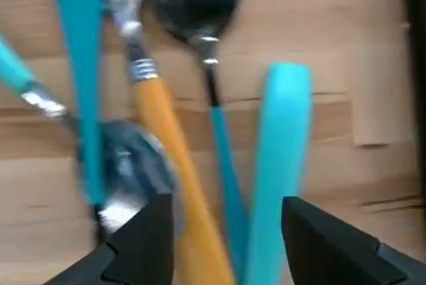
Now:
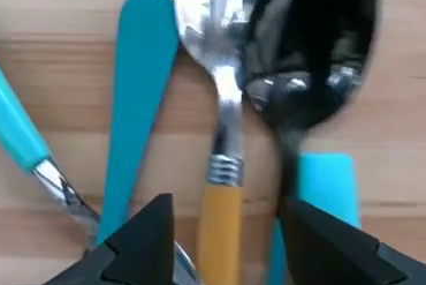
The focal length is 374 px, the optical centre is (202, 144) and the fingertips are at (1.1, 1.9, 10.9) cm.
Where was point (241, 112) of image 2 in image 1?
[144, 33]
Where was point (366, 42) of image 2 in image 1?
out of view
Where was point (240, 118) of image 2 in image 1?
[144, 36]
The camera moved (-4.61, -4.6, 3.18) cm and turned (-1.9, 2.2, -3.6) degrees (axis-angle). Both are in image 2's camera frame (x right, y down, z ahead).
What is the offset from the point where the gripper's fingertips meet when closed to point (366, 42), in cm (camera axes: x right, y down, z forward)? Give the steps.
In image 1: out of view, so can't triangulate
Estimated depth: about 12.6 cm
Right of the camera = (x - centre x) * depth / focal length = (366 - 202) * 12.6 / 374 = 5.5 cm
Down from the camera = (y - centre y) * depth / focal length = (42 - 144) * 12.6 / 374 = -3.4 cm
From the fingertips = (right, down, depth) - fingertips = (5.5, -3.4, 12.6) - (1.1, 1.9, 10.9) = (4.4, -5.3, 1.7) cm
Is that point where the fingertips would close? no
